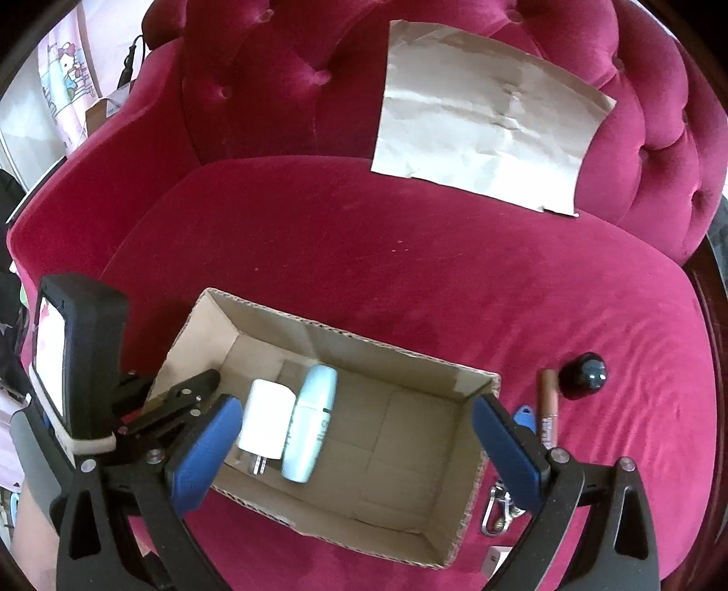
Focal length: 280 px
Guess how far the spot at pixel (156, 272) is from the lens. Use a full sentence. The spot at pixel (156, 272) is at a depth of 29.1 cm.
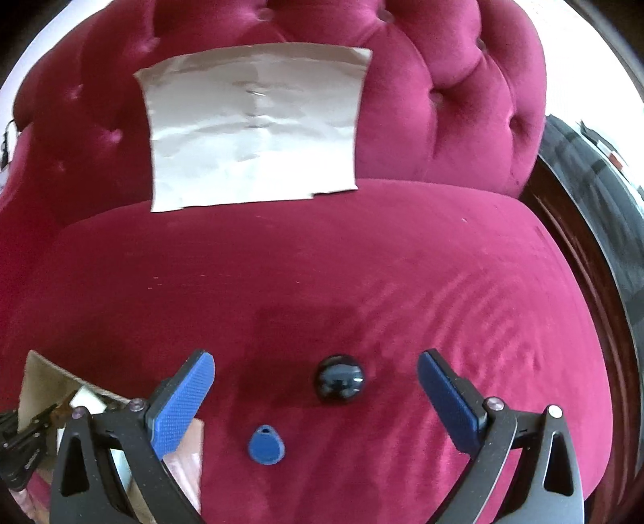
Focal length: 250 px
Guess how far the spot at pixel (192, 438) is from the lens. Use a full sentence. The spot at pixel (192, 438) is at a depth of 14.8 cm.
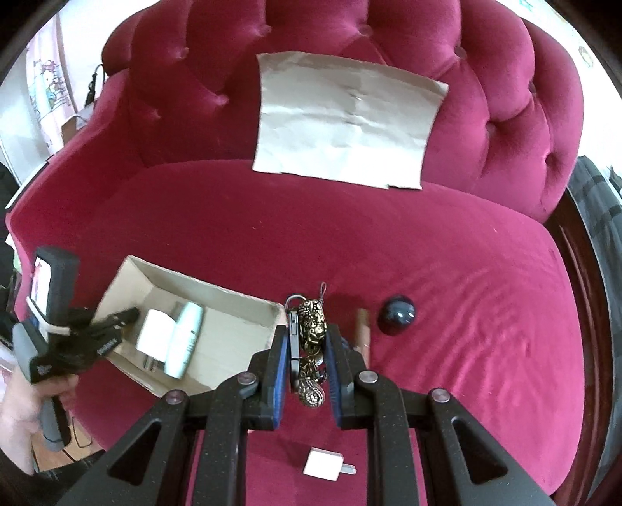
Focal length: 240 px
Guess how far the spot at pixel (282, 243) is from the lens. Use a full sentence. The spot at pixel (282, 243) is at a depth of 32.5 cm.
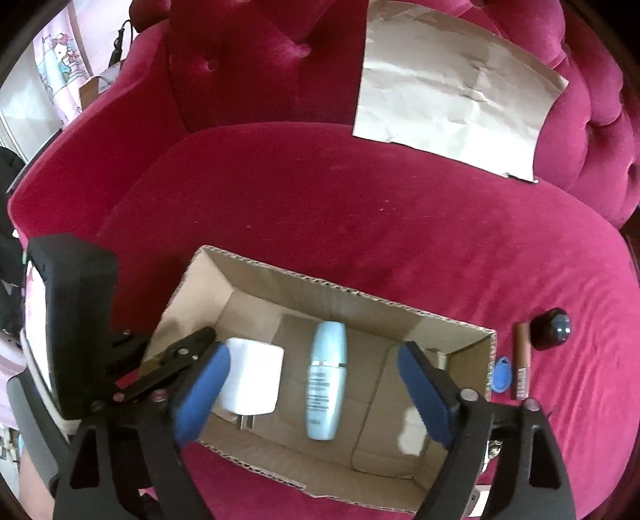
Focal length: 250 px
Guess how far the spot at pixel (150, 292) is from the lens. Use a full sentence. The spot at pixel (150, 292) is at a depth of 23.3 cm.
